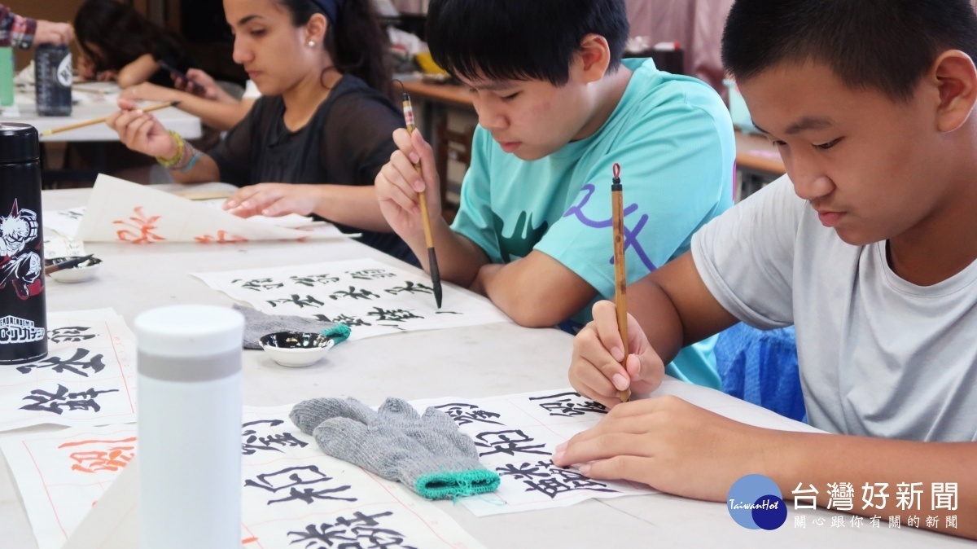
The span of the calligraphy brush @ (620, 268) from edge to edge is 1 centimeter.
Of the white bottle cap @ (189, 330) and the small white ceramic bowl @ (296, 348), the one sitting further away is the small white ceramic bowl.
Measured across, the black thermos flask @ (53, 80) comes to 8 centimeters.
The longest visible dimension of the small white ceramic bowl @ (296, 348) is 7 centimeters.
